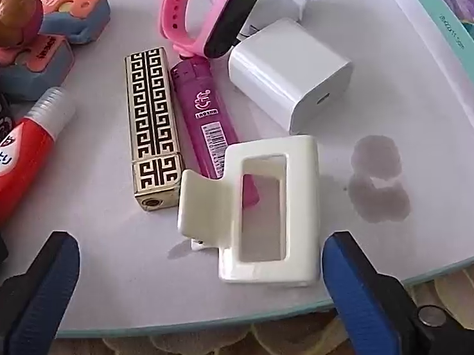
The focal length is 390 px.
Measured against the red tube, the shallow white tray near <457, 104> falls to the right in the image.
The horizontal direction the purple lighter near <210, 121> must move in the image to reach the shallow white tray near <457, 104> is right.
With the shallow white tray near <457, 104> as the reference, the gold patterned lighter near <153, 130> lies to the left in the picture.
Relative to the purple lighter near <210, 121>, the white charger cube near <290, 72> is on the right in the image.
